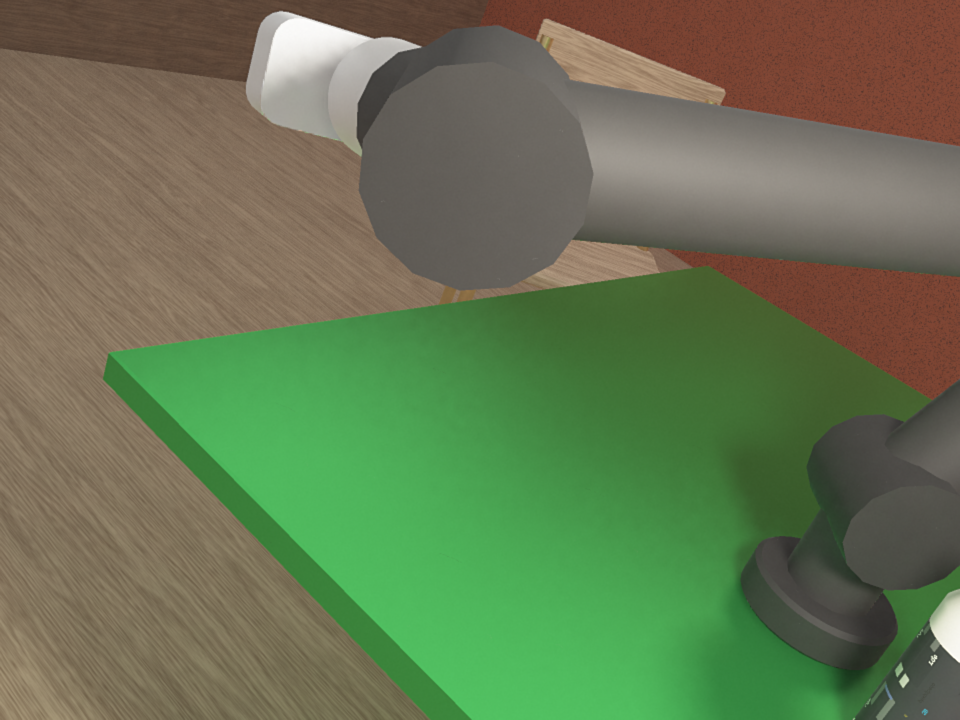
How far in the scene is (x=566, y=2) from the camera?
426.8cm

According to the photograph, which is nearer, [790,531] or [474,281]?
[474,281]

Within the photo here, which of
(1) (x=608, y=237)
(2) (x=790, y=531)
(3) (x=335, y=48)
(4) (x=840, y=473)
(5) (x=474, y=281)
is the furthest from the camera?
(2) (x=790, y=531)

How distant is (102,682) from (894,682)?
3.347ft

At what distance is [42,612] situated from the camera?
1.352m

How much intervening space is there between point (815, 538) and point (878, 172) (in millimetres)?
381

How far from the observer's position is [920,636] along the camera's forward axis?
660 mm

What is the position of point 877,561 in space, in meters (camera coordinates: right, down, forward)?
(0.301, 0.152, 0.739)

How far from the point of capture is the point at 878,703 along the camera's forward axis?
67.7cm

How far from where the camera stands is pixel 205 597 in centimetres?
148.4

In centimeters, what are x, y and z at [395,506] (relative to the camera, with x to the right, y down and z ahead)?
(-6.5, 11.3, 75.3)

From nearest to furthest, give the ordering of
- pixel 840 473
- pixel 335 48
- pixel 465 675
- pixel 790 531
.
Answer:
1. pixel 335 48
2. pixel 465 675
3. pixel 840 473
4. pixel 790 531

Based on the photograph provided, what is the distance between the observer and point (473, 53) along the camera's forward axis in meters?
0.403

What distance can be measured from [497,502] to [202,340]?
0.297 m

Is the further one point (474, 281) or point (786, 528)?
point (786, 528)

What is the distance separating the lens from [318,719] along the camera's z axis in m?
1.364

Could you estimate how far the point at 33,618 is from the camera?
1.338m

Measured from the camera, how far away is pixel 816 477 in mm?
801

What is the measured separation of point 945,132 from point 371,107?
129.21 inches

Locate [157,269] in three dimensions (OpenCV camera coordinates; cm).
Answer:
(-76.7, -21.5, 232.4)

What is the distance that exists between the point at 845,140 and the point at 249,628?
121.3 centimetres

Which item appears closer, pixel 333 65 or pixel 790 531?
pixel 333 65

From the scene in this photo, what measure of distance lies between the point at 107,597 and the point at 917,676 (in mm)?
1138
